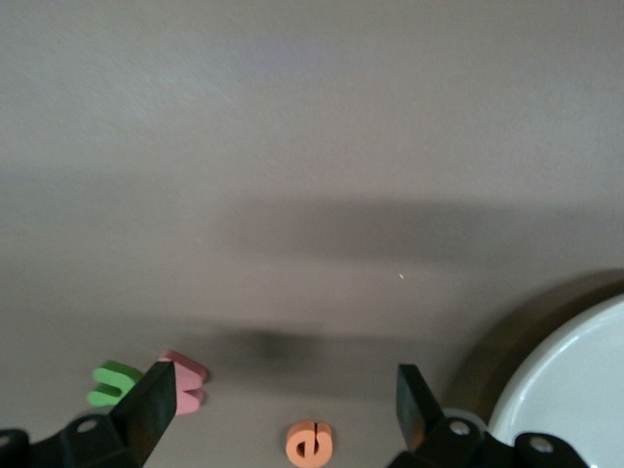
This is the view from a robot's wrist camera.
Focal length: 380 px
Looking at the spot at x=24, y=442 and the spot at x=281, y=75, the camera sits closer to the spot at x=24, y=442.
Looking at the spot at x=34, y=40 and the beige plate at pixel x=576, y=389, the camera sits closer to the spot at x=34, y=40.
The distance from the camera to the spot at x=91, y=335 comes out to 200 mm.
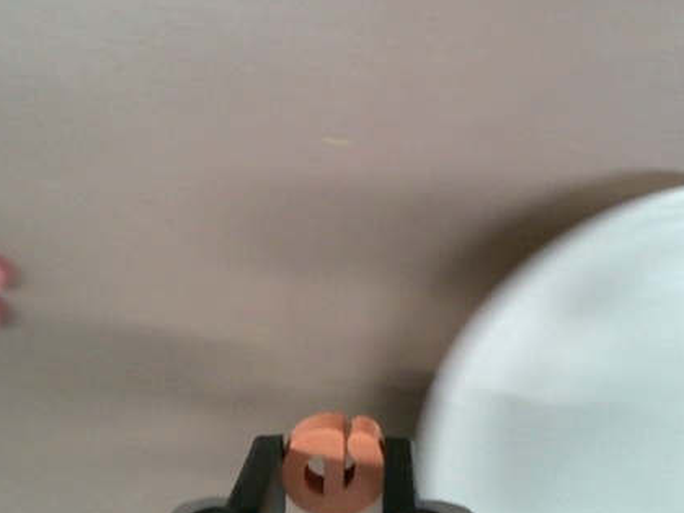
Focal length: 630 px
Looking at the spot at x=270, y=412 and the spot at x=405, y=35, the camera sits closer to the spot at x=405, y=35.
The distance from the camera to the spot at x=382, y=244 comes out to 212 mm.
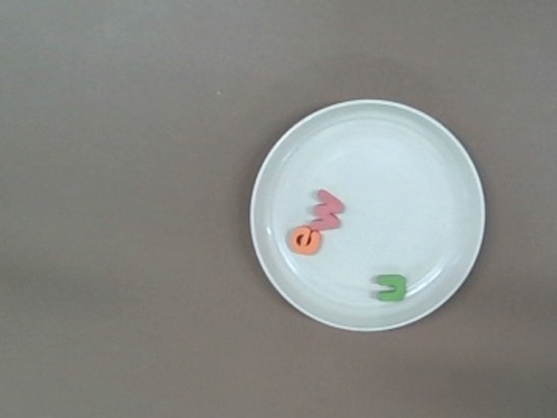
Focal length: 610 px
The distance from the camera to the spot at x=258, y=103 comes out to 530 mm.
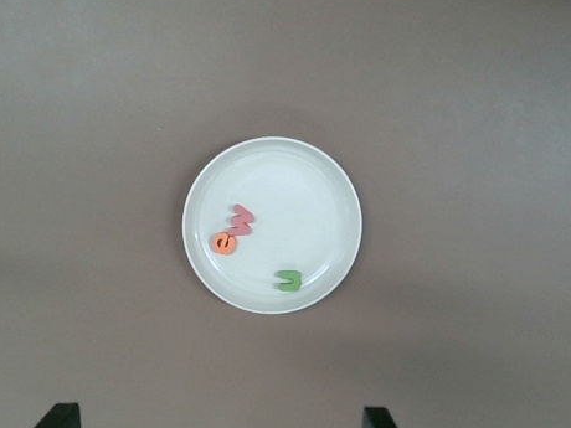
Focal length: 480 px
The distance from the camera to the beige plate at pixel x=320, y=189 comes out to 542 mm.
